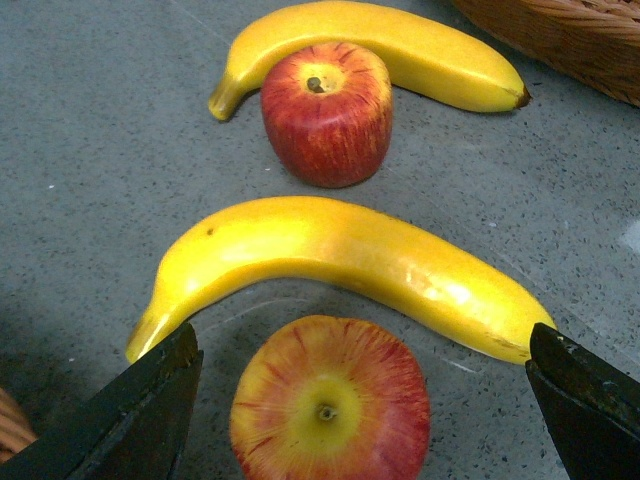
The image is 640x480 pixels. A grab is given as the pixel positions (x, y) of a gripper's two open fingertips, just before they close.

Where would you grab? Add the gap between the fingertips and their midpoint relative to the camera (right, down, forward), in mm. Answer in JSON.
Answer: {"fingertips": [[395, 209], [423, 379]], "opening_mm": 89, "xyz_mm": [44, 20, 197]}

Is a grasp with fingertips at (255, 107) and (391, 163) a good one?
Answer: Yes

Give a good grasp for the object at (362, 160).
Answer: [[247, 126], [407, 119]]

